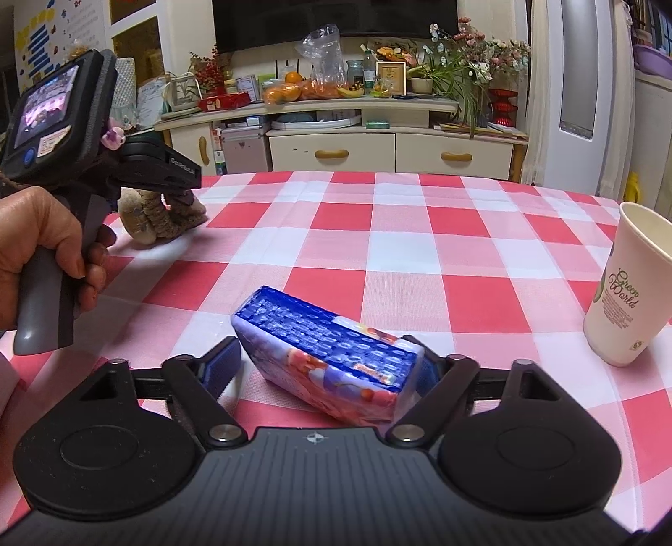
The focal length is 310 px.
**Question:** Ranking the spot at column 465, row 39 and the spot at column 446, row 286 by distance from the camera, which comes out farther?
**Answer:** The spot at column 465, row 39, by depth.

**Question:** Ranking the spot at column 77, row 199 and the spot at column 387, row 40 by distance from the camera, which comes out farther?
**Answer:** The spot at column 387, row 40, by depth.

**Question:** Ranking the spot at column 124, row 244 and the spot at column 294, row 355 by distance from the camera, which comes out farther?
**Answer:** The spot at column 124, row 244, by depth.

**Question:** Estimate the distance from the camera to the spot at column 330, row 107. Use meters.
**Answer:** Maybe 1.129 m.

